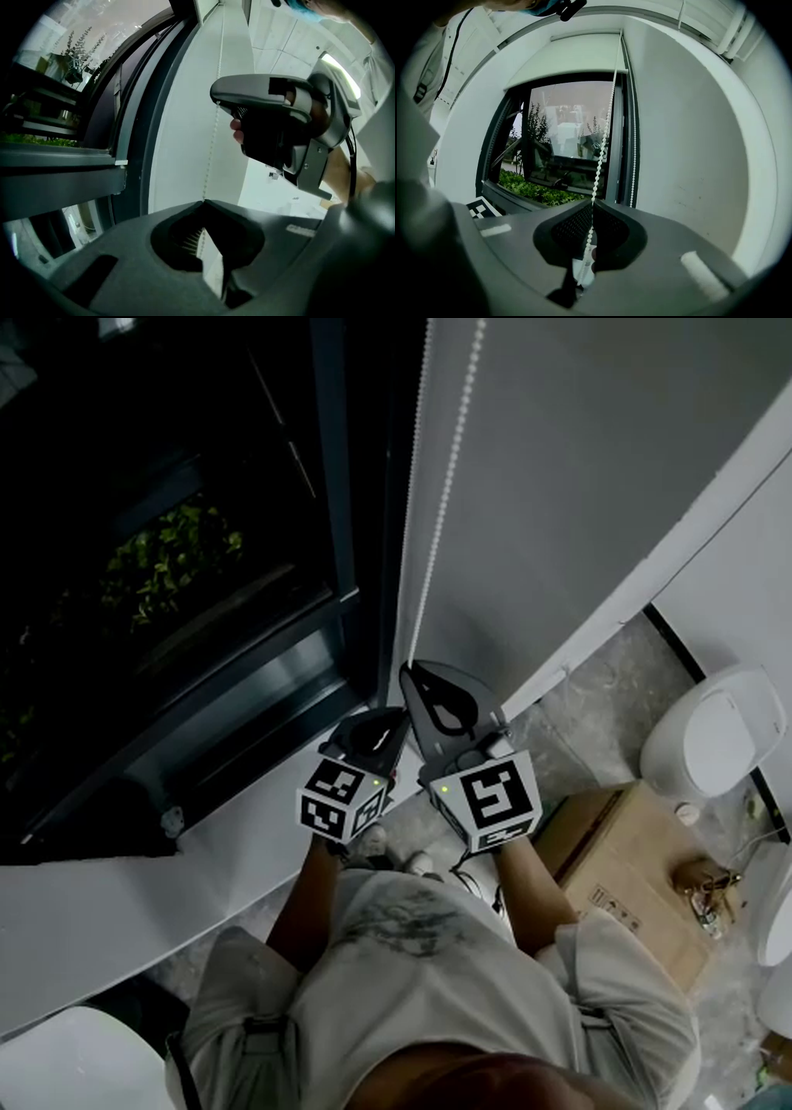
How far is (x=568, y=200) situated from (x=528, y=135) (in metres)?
0.59

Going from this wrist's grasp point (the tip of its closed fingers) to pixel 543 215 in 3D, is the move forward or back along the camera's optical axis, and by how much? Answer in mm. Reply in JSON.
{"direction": "back", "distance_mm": 47}

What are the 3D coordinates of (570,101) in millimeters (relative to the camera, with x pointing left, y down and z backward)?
(152, -336, -524)

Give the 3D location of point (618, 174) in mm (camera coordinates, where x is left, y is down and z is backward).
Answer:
(-69, 55, -274)

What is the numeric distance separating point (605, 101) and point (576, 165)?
0.44m

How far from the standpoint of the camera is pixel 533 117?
1.857ft

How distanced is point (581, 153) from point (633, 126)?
383mm

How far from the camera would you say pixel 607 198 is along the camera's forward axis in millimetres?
260

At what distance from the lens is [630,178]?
0.23 m

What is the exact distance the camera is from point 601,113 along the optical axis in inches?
20.29

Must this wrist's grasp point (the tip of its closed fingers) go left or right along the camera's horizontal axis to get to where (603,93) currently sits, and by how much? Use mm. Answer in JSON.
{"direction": "right", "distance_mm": 59}

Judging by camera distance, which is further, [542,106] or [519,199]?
[542,106]

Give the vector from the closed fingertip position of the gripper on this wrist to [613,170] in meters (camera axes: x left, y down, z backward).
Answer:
(-0.062, -0.009, -0.170)

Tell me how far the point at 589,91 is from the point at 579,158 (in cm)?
42.2

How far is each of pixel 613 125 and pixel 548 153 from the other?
1.642 ft

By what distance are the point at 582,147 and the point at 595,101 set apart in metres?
0.29

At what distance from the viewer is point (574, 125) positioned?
1.797ft

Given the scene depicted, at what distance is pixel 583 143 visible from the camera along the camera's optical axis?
0.56 m

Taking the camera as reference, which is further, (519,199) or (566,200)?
(566,200)

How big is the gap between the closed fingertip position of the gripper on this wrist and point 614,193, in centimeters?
17.7

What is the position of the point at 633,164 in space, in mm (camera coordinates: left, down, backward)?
(-103, 22, -238)

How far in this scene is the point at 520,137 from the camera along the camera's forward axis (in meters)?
0.58

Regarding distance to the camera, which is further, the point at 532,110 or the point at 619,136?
the point at 532,110

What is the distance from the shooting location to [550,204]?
642 millimetres

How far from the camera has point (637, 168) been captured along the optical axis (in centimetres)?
23.6
